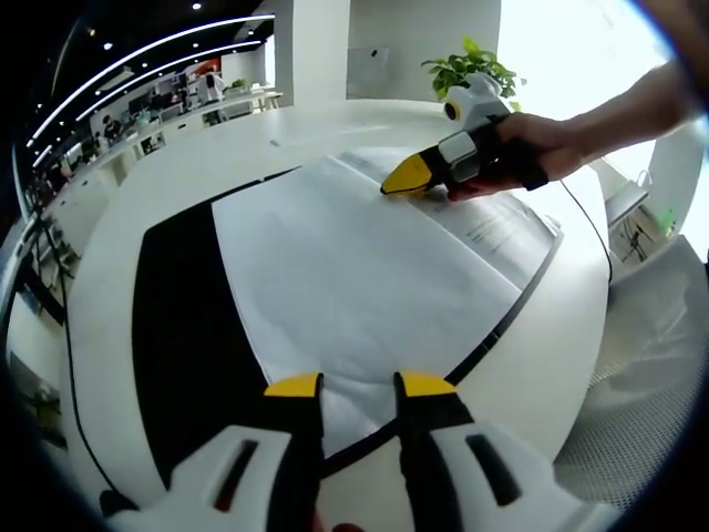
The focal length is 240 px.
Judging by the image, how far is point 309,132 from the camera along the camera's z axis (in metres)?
0.459

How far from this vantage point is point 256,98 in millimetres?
1673

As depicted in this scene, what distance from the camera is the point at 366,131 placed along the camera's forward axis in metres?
0.469

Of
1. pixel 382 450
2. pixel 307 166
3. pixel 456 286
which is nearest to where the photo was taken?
pixel 382 450

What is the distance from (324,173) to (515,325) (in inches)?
10.48

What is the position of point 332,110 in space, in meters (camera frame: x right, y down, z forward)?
(-0.089, -0.545, 0.686)

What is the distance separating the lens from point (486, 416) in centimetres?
10.2

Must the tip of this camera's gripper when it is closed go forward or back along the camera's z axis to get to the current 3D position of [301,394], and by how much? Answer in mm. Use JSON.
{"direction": "back", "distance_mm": 29}

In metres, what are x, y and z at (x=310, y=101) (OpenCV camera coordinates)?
(-0.567, -1.959, 2.245)

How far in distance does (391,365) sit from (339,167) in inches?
9.76

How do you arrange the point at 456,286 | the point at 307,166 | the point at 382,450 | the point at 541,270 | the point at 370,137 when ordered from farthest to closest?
the point at 370,137
the point at 307,166
the point at 541,270
the point at 456,286
the point at 382,450

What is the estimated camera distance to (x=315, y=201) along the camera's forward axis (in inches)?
9.39

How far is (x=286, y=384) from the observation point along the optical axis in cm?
9.3

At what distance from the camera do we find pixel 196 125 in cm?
143.8

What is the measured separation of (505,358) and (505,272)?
7.8cm

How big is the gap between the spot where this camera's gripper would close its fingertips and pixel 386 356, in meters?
0.020

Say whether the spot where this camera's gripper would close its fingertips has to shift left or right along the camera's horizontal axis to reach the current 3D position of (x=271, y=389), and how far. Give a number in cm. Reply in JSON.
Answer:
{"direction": "left", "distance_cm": 4.1}

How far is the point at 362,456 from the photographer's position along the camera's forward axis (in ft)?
0.297

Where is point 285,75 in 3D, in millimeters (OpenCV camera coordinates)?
(-857, -2226, 1966)

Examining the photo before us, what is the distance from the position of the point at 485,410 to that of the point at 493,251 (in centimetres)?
13.9

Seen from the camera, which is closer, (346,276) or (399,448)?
(399,448)

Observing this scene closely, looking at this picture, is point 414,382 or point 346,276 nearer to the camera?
point 414,382

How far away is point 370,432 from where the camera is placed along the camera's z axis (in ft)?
0.325

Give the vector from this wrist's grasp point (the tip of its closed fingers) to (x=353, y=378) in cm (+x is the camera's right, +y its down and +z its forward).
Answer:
(-0.6, 0.5, 0.5)

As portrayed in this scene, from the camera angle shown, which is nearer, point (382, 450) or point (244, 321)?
point (382, 450)

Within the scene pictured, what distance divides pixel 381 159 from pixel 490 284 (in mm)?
233

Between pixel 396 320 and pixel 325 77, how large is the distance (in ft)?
9.936
